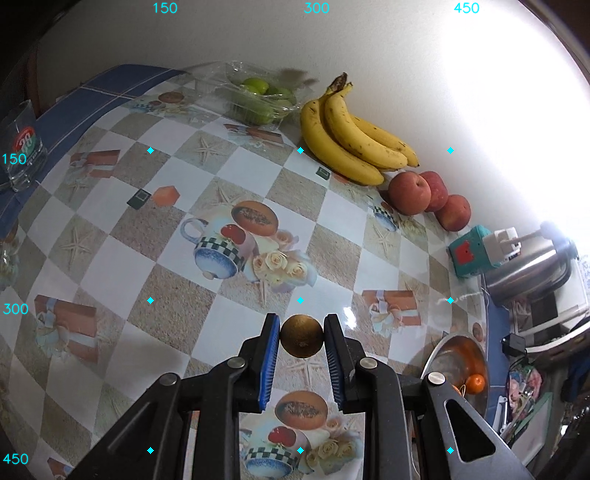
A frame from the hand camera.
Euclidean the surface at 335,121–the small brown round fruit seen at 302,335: 0.29 m
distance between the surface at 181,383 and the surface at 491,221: 0.68 m
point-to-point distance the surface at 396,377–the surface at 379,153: 0.31 m
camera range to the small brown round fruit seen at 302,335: 0.11 m
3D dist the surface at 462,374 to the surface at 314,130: 0.45 m
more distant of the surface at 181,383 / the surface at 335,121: the surface at 335,121
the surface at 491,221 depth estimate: 0.43 m
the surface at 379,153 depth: 0.29 m
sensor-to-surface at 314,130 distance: 0.29 m
